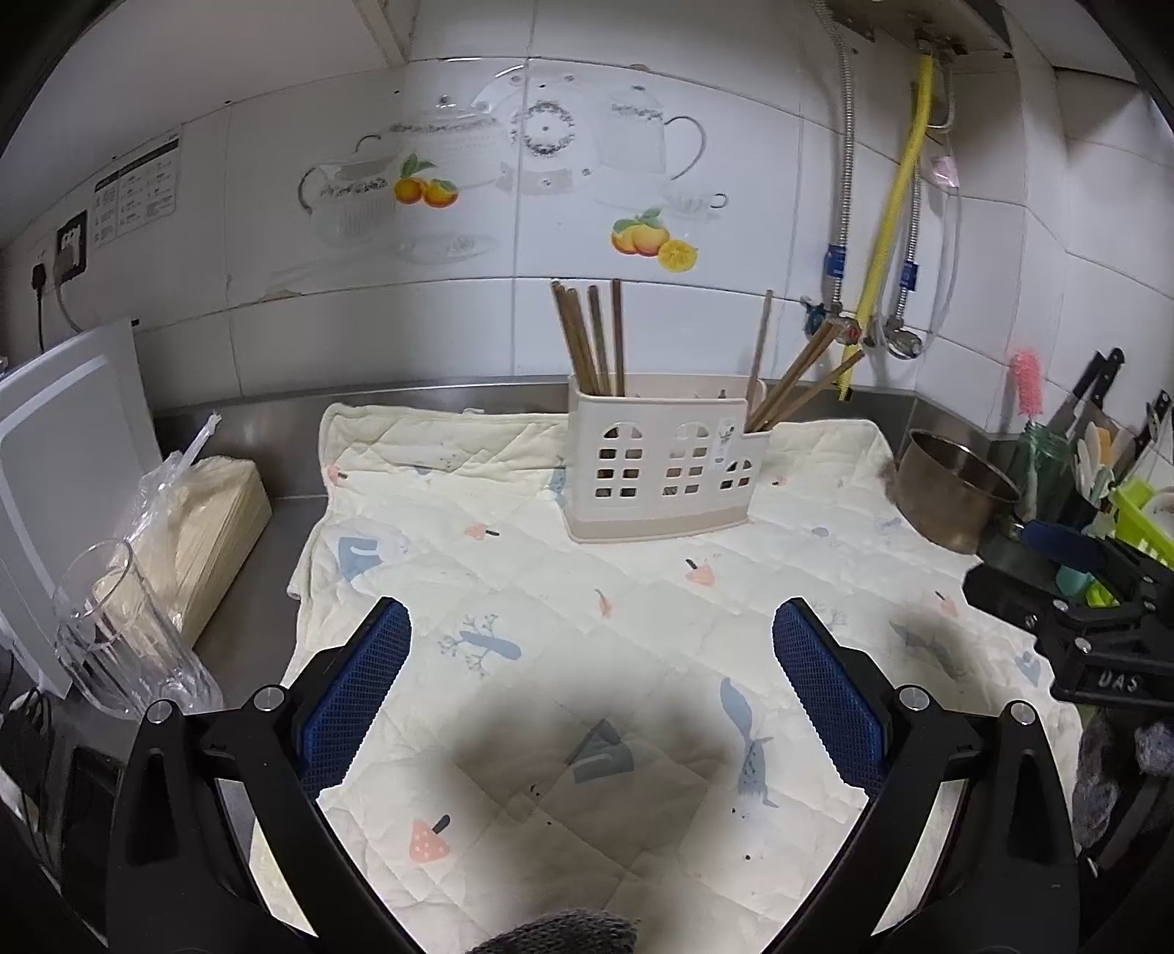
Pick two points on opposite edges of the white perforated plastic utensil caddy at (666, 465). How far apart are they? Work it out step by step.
True size ≈ 15.4 cm
Edge pixels: (666, 374), (666, 537)
Size in the image = 537 - 374 = 163 px
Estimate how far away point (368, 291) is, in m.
0.394
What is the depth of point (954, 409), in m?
0.541
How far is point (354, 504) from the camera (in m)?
0.410
